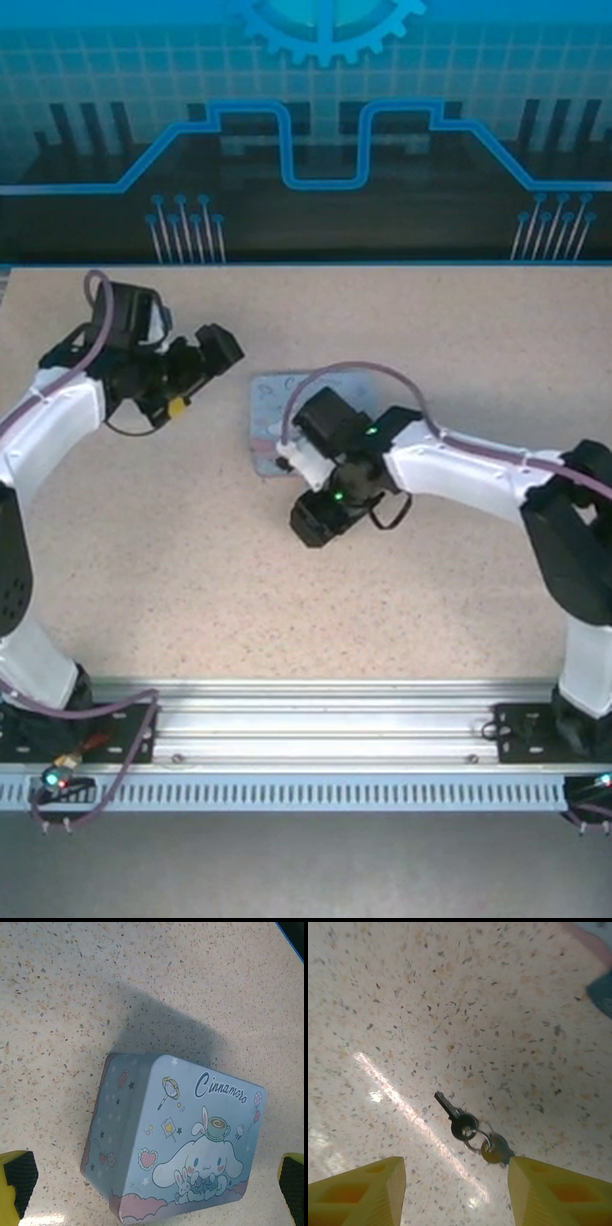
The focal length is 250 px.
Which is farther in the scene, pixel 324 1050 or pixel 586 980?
pixel 324 1050

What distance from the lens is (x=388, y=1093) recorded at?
0.14 meters

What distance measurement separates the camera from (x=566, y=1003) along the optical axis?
0.12 m

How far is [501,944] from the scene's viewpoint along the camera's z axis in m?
0.12

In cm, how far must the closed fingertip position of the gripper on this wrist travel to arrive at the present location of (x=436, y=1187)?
5.9

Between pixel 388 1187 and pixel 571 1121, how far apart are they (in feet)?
0.30

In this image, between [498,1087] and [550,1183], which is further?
[498,1087]

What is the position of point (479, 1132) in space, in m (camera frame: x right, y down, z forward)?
(0.010, 0.030, 0.128)

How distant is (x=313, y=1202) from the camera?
2.35 inches

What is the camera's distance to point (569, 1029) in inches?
4.56

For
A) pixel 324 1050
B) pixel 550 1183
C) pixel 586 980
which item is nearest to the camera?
pixel 550 1183

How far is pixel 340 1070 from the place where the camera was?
0.14m

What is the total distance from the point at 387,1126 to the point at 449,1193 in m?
0.05

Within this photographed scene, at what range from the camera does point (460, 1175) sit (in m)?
0.14

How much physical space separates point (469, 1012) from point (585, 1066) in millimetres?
60

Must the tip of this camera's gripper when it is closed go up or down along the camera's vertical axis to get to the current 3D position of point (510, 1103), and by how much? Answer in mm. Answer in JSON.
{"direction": "up", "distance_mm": 21}

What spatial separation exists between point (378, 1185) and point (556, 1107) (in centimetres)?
9.0

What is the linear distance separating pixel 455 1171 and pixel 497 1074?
60 mm

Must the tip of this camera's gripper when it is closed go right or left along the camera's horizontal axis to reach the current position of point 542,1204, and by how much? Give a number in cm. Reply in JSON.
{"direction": "right", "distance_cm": 2.1}

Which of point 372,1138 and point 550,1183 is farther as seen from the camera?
point 372,1138

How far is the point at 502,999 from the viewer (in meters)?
0.12

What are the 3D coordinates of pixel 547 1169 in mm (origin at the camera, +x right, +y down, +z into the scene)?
(27, 30, 78)

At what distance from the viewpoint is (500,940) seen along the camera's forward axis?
116 mm

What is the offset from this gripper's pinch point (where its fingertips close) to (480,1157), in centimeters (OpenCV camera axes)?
(1.2, 1.0, 4.1)

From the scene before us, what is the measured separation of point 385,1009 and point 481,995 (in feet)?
0.17

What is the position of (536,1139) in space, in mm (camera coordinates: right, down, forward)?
(39, 33, 127)

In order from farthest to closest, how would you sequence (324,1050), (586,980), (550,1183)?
(324,1050), (586,980), (550,1183)
